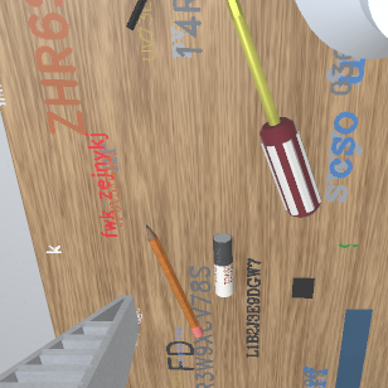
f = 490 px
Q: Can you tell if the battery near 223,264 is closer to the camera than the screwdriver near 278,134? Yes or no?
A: no
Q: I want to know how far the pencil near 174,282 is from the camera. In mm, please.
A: 380
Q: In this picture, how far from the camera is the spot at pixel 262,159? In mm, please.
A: 332
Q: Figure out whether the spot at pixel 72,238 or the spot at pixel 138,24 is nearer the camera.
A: spot at pixel 138,24
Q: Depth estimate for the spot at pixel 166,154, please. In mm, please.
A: 339
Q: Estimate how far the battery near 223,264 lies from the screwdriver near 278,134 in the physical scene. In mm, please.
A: 113
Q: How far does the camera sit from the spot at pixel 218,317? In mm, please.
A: 402
